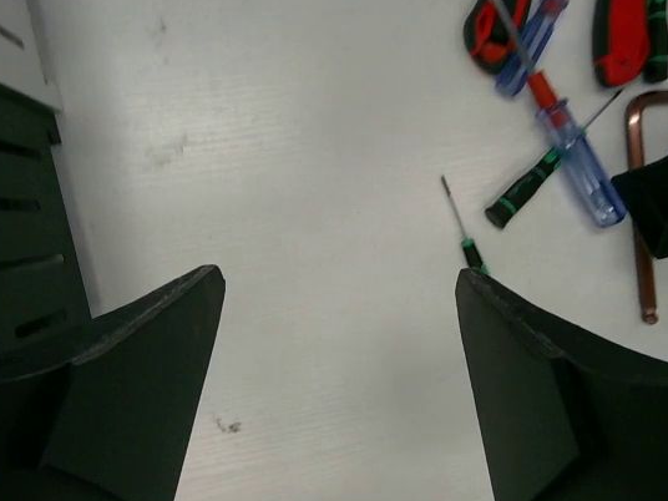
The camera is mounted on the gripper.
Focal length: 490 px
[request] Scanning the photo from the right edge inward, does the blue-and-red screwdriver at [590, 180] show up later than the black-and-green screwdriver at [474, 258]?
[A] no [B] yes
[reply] A
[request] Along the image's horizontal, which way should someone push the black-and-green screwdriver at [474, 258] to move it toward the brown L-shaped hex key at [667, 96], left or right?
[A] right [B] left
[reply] A
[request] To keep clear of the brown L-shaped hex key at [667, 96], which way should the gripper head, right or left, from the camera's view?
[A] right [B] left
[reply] B
